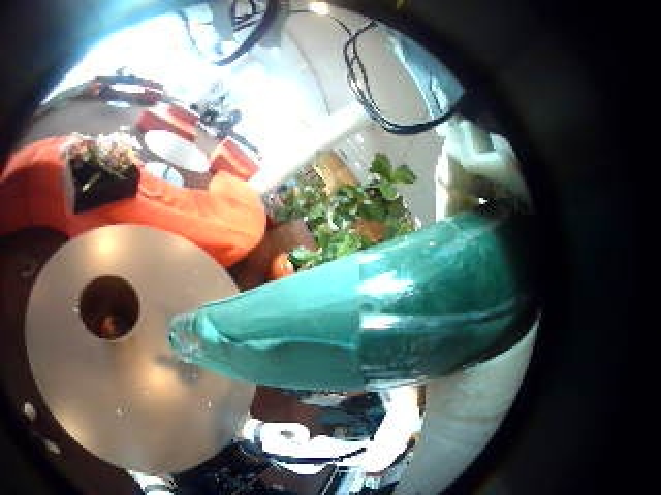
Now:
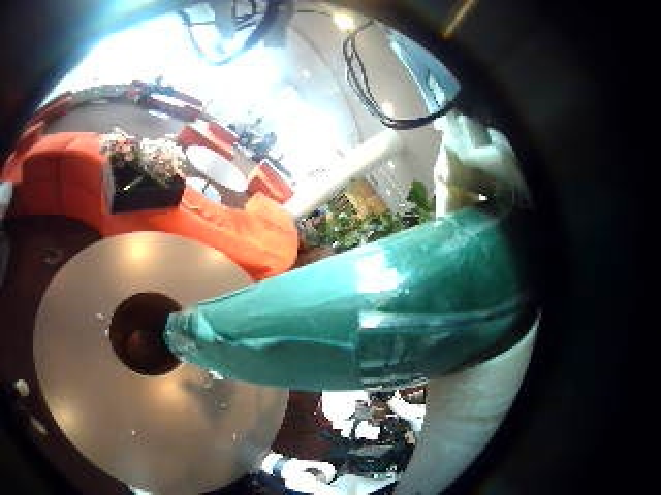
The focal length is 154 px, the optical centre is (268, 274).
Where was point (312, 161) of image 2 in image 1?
[279, 136]
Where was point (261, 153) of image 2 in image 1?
[225, 131]
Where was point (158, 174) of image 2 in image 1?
[114, 168]
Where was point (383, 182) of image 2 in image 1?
[351, 155]
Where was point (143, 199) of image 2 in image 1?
[102, 194]
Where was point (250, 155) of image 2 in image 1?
[214, 134]
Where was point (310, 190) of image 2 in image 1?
[278, 167]
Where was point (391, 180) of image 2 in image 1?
[359, 153]
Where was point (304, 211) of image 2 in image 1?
[272, 187]
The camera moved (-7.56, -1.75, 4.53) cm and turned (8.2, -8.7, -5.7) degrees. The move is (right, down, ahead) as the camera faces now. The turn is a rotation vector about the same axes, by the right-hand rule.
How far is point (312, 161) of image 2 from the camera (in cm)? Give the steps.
Match in image 1: (279, 136)
Lens distortion: too large to triangulate
Depth by eye ≈ 379.3 cm
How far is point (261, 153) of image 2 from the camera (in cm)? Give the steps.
Match in image 1: (225, 131)
Lens distortion: too large to triangulate
Depth by eye ≈ 398.6 cm
